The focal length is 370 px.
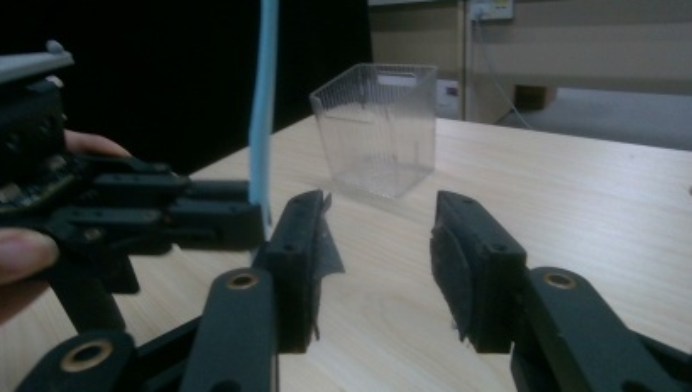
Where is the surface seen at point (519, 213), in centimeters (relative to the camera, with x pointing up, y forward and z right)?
(-1.6, 33.9, 16.1)

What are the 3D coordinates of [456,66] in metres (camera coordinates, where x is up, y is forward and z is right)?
(0.619, 1.749, 0.526)

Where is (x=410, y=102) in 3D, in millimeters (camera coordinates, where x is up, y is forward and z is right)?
(89, 348, 61)

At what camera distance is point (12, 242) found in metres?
0.14

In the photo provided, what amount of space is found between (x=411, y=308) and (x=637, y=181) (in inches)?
10.50

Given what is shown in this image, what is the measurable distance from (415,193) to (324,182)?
11.3cm

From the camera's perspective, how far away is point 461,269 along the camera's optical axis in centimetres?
8.0

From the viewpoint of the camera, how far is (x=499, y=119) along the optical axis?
213.2cm

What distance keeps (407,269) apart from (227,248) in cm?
17.3

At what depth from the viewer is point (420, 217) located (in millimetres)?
359

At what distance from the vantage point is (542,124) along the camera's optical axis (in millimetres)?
2061

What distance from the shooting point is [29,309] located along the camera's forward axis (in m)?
0.33

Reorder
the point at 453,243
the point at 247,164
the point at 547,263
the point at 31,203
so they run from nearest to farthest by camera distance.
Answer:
1. the point at 453,243
2. the point at 31,203
3. the point at 547,263
4. the point at 247,164

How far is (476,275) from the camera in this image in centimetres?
7.5

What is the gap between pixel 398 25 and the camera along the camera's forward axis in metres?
1.83

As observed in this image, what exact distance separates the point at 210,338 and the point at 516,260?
5.6 centimetres

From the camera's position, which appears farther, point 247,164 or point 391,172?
point 247,164

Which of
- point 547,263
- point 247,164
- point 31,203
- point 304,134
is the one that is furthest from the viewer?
point 304,134

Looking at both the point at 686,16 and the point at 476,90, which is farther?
the point at 476,90

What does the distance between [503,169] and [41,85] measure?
1.298 ft

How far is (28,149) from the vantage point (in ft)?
0.54

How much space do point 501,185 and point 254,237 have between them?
29.9 centimetres

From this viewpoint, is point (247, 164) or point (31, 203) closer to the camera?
point (31, 203)
